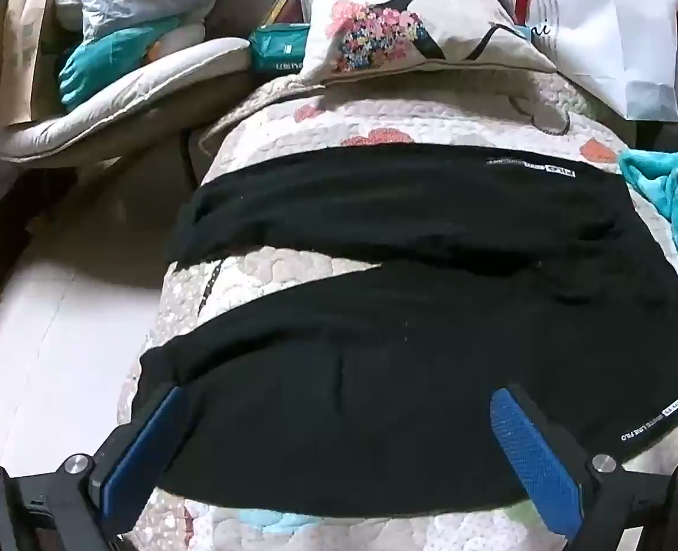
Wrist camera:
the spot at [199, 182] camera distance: 27.6 inches
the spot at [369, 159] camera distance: 14.6 inches
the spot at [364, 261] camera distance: 11.3 inches
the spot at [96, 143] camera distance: 19.0 inches
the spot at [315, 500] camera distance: 6.6 inches
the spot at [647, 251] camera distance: 11.2 inches
